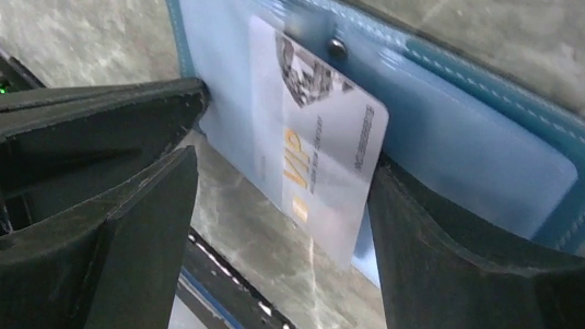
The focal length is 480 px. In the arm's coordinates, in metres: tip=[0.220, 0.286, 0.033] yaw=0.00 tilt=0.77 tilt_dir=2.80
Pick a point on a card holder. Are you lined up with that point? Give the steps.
Card holder: pixel (503, 153)
Spot straight below the gripper: (303, 142)
Gap right in the picture ≈ 0.058 m
Gap up in the picture ≈ 0.024 m, ignoring height (the point only appears below the landing spot because of the viewpoint)
Picture right, in the arm's axes = (cos(yaw), sin(yaw)) = (cos(0.00), sin(0.00)) = (1.000, 0.000)
Picture up, in the arm's axes = (-sin(yaw), cos(yaw)) = (0.000, 1.000)
Move = gap right * picture right + gap up * picture up = 0.058 * (1.000, 0.000) + 0.024 * (0.000, 1.000) = (0.058, 0.024) m
Goal = tip + move = (0.220, 0.286) + (0.058, 0.024) = (0.278, 0.310) m
Length of the move = sqrt(0.058^2 + 0.024^2) = 0.063 m
Lined up (within 0.02 m)? 0.063 >= 0.02, so no
